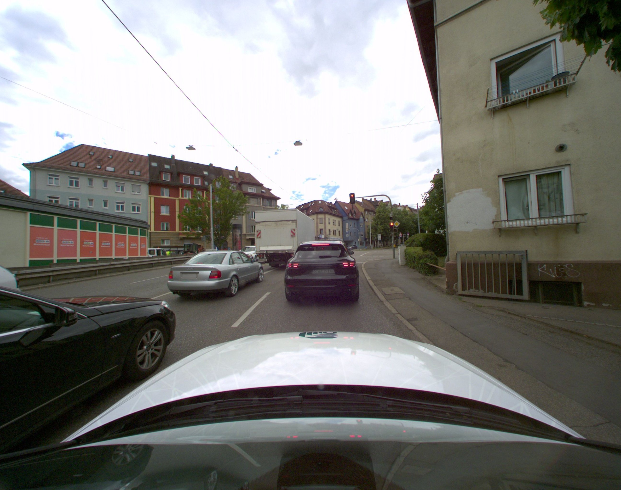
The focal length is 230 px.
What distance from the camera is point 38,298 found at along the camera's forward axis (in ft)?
5.99

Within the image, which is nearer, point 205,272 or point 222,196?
point 205,272

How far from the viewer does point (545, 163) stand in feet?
17.3

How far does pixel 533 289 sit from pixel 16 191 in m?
68.2

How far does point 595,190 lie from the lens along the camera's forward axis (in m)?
4.87

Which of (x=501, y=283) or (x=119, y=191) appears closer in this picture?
(x=501, y=283)

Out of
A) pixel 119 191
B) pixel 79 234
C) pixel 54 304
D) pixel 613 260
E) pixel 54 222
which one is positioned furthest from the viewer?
pixel 119 191

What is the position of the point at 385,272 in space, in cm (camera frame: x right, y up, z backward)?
(317, -128, -1036)

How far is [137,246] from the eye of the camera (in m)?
17.8

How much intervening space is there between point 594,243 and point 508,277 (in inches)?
63.4

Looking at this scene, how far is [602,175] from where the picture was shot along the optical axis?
481 centimetres

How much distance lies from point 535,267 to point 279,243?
426 inches

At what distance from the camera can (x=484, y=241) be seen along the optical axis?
19.3ft

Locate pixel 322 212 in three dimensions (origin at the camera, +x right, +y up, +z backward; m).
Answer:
(2.31, 9.21, -69.11)

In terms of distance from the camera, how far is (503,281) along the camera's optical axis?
559 centimetres

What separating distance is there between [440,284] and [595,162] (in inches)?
160

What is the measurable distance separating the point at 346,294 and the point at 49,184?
51997 millimetres

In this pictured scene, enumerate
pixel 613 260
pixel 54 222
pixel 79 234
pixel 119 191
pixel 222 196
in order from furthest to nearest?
pixel 119 191, pixel 222 196, pixel 79 234, pixel 54 222, pixel 613 260

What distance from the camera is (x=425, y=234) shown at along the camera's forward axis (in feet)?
51.7

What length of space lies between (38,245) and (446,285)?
17751mm

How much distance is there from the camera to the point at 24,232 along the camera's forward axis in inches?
425

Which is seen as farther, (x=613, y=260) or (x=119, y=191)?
(x=119, y=191)

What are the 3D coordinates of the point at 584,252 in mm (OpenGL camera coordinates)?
(5705, -192, -4921)
